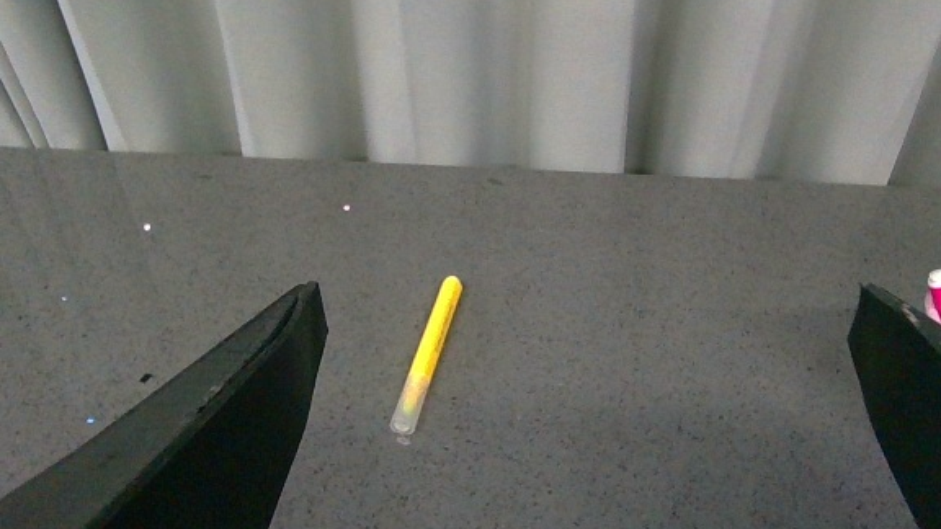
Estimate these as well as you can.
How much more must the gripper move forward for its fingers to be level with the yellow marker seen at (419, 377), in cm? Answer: about 22.2 cm
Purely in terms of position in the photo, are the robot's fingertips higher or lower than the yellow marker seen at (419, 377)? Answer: higher
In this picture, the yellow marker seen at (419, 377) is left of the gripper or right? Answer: left
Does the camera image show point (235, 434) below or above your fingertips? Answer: below
